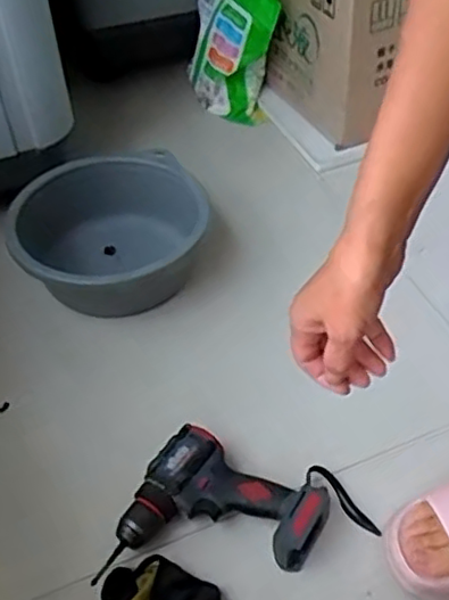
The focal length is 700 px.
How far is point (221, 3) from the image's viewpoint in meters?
1.242

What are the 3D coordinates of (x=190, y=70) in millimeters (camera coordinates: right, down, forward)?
(-65, -441, 1372)

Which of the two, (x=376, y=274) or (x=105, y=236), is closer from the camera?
(x=376, y=274)

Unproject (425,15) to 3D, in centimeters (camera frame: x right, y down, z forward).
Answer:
(11.3, -15.9, 39.4)

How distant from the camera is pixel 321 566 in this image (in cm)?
72.7

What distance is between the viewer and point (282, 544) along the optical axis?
683 millimetres

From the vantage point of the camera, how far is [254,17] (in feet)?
3.947

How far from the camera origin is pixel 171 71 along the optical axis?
1.423 metres

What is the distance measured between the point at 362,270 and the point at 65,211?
2.218 ft

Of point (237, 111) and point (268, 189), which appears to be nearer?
point (268, 189)

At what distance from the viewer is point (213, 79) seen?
130.9cm

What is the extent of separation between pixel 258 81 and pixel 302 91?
0.286ft

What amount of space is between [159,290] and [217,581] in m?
0.425

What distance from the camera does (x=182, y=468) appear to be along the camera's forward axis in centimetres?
74.3

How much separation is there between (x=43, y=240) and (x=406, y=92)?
27.01 inches

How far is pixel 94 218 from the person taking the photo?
3.448 ft

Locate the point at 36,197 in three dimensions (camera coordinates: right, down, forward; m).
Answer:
(-0.266, -0.144, 1.014)

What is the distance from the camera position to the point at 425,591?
2.209 ft

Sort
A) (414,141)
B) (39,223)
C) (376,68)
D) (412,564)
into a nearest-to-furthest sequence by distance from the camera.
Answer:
(414,141) < (412,564) < (39,223) < (376,68)

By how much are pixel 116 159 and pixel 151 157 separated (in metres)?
0.059

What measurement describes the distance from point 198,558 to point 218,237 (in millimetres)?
469

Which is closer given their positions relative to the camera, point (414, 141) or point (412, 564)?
point (414, 141)

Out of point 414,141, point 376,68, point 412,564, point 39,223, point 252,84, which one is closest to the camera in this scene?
point 414,141
